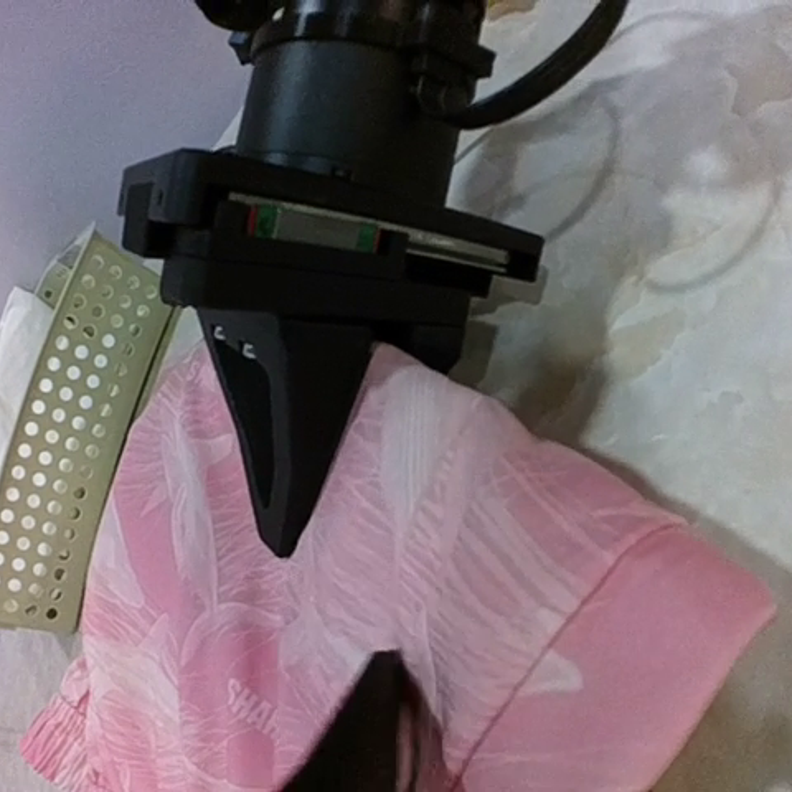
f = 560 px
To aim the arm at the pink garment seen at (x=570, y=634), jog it 0.6 inches to the right and 0.9 inches up.
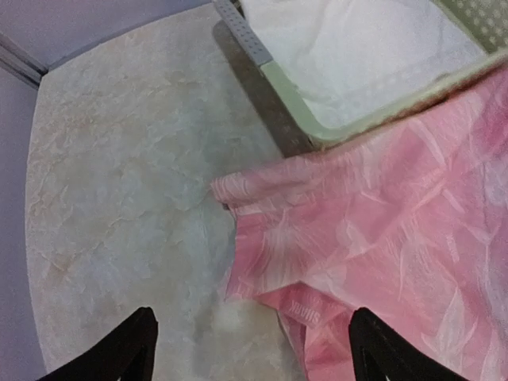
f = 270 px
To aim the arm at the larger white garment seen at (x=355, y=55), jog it 3.6 inches to the right and 4.1 inches up.
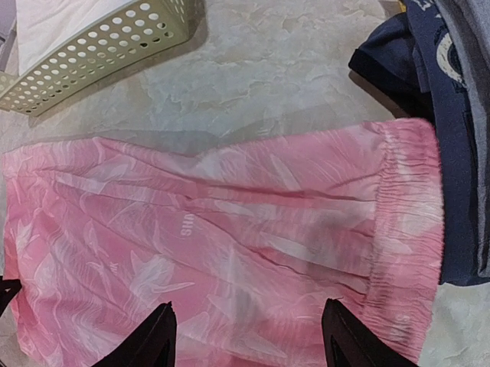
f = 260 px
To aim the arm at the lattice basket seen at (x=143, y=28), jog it 3.8 inches to the left and 5.3 inches up.
